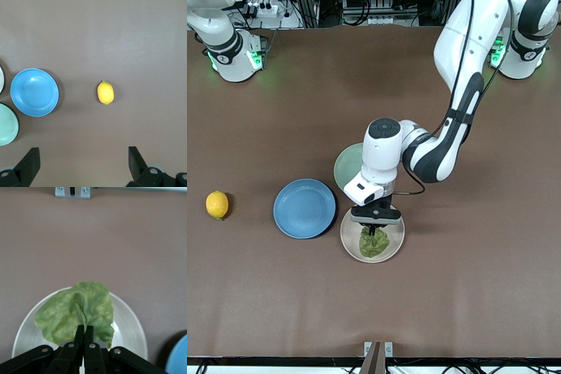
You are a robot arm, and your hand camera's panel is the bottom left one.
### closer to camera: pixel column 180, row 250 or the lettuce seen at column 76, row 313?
The lettuce seen at column 76, row 313

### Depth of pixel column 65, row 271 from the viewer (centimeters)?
28.7 centimeters

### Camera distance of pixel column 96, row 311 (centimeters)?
15.7 centimeters

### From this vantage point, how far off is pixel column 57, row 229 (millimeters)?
316 millimeters

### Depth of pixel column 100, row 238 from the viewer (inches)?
12.5 inches

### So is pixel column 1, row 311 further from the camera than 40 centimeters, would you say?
No

